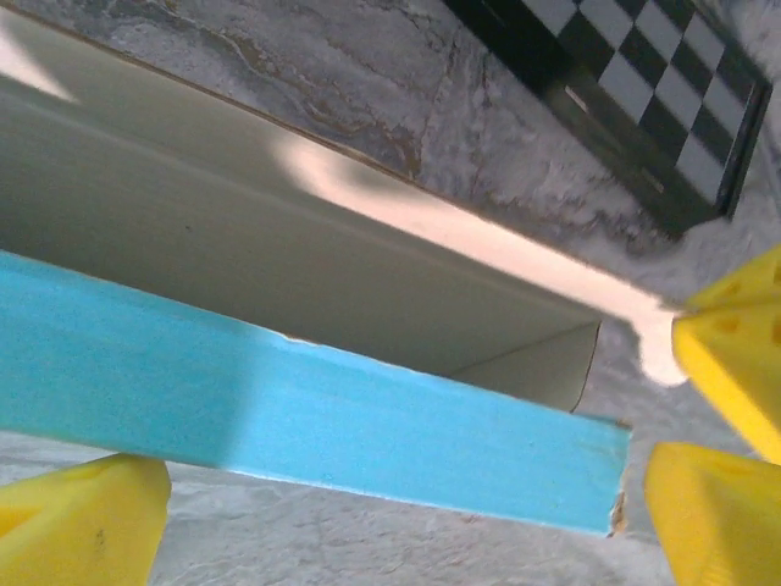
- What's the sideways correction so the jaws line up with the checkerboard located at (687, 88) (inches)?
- 8.4in right
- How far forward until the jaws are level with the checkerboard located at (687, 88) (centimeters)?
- 32.0cm
